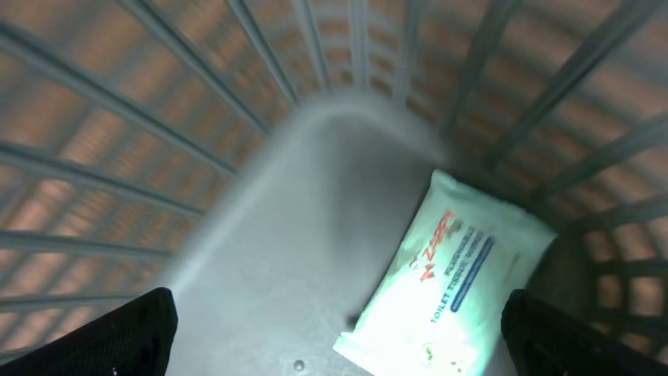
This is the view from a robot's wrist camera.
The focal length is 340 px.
The camera sees pixel 626,275 at a depth of seventeen centimetres.
The vector from pixel 152,156 to pixel 511,66 has a length of seventeen centimetres.
The photo places pixel 511,66 at a depth of fifteen centimetres.
